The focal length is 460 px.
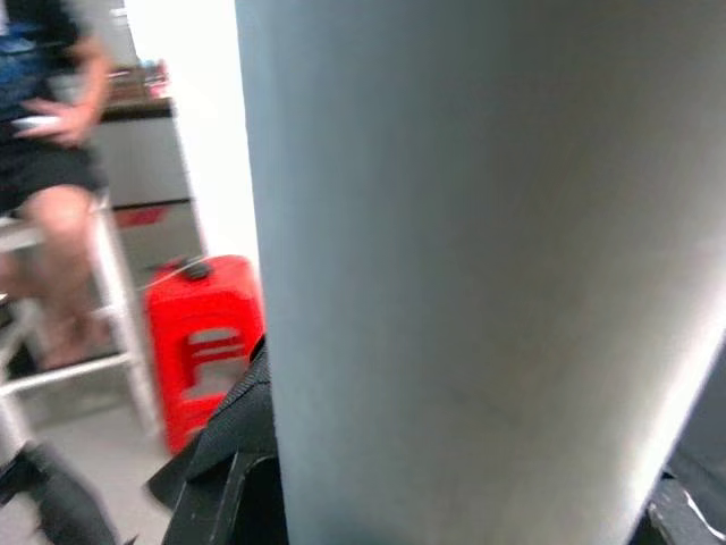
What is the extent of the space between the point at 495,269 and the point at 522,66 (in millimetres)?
17

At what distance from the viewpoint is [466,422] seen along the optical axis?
0.049 metres

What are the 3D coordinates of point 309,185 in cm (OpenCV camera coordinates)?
(-0.5, -0.8, 4.4)

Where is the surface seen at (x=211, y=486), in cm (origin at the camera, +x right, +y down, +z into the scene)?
(-2.0, 2.9, 6.1)

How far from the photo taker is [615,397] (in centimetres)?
5.0

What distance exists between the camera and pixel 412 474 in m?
0.055

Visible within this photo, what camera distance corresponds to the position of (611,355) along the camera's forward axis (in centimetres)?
4.7

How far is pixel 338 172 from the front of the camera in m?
0.042

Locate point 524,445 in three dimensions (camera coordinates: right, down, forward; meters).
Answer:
(0.018, 0.020, 0.051)

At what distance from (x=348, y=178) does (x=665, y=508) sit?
61 mm

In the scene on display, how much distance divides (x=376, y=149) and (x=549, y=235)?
0.017 meters

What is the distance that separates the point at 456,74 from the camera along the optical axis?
0.121 ft

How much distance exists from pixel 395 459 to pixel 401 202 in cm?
3.1

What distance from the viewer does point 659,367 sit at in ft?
0.161

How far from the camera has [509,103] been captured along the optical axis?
0.122 ft

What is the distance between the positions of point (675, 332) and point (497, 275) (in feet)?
0.070

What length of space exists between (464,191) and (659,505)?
0.179ft

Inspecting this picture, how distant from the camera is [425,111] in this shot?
3.8 cm
